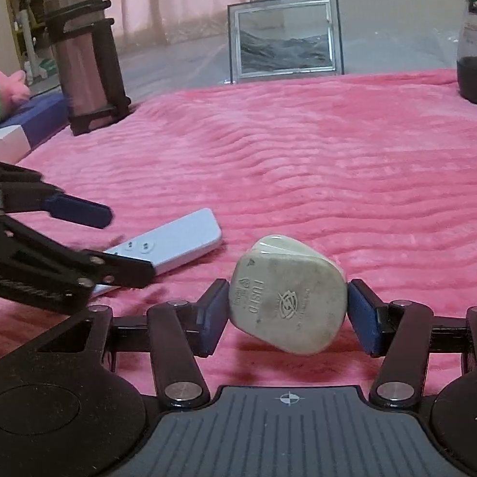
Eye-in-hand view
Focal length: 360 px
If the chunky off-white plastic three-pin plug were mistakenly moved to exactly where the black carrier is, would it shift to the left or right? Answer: left
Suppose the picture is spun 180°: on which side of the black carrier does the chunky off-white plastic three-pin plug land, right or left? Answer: left
